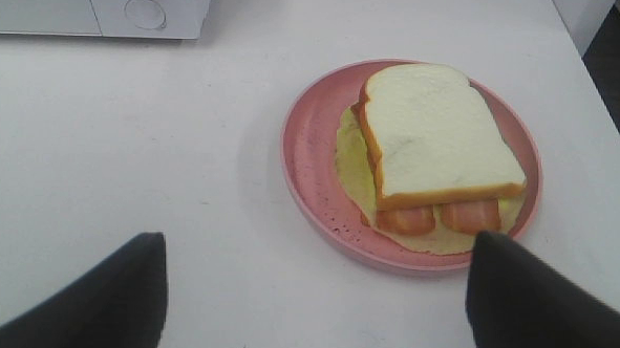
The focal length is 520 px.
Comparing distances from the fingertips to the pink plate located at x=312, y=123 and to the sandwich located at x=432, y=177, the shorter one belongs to the sandwich.
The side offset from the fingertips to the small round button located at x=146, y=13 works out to 15.3 centimeters left.
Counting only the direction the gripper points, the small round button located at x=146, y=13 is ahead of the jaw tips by 39.9 centimeters.
